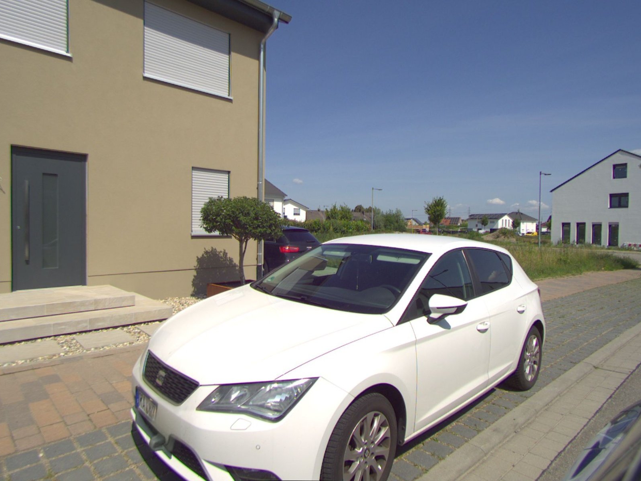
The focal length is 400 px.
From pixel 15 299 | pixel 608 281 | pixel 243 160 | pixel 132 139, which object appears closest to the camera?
pixel 15 299

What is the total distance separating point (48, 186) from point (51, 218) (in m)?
0.50

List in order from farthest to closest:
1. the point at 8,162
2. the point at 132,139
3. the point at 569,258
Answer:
1. the point at 569,258
2. the point at 132,139
3. the point at 8,162

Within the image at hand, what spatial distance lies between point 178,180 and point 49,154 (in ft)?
7.29

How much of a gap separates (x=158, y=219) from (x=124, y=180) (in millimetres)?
918

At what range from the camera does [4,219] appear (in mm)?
5665

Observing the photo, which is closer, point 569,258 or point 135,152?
point 135,152

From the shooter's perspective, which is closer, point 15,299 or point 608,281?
point 15,299

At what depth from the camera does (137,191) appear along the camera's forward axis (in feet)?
23.3

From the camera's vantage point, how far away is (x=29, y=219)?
591 cm

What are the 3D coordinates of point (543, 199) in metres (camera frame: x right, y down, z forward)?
(17.65, -3.19, 33.07)

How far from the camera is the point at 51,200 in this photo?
6.24 meters

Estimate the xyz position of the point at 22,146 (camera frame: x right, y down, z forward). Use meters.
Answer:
(-4.68, -1.42, 5.88)

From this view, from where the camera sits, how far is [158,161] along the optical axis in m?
7.39

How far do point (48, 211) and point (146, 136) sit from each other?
2.09 meters

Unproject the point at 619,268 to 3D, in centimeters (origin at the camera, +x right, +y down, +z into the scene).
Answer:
(1318, 118, 1867)

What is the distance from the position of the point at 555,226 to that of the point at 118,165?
48982 mm

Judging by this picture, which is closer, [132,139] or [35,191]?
[35,191]

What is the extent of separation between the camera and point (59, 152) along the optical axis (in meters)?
6.24

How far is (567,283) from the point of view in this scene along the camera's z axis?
12419 millimetres

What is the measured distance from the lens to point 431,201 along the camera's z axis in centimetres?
4968

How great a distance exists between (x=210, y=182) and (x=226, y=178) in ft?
1.34

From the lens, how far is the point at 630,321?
7508mm
